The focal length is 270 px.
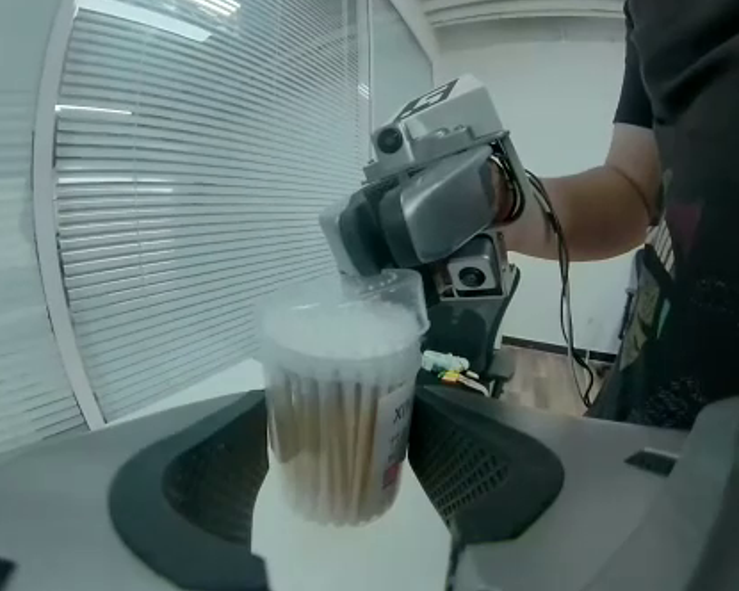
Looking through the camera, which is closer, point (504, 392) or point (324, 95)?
point (324, 95)

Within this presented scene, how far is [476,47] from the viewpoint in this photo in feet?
5.284

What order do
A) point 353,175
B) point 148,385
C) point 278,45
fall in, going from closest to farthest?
point 148,385
point 278,45
point 353,175

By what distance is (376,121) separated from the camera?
103.4 cm

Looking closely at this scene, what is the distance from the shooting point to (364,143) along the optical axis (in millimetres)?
989

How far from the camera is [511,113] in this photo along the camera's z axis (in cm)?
168.6

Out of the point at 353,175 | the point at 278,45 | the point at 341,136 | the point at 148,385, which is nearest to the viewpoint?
the point at 148,385

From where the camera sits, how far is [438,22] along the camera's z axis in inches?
56.48

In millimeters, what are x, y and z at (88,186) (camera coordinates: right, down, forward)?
(-468, -173, 282)

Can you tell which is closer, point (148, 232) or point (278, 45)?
point (148, 232)

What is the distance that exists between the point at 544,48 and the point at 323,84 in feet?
6.959

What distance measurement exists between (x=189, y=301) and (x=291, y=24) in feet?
2.775

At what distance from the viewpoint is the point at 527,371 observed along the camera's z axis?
6.138ft

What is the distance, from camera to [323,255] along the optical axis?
0.897m

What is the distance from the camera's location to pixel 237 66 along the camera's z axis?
45.6 centimetres

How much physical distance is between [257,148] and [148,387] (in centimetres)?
61.8

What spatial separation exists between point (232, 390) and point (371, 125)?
42.83 inches

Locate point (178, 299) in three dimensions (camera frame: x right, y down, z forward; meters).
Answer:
(-0.400, 0.018, 0.486)

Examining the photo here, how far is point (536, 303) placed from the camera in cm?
205.4

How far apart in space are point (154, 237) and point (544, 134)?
2409mm

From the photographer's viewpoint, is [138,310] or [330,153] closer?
[138,310]

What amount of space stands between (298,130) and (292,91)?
0.119 meters

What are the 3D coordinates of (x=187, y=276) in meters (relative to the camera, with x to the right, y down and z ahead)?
(-0.387, -0.033, 0.496)
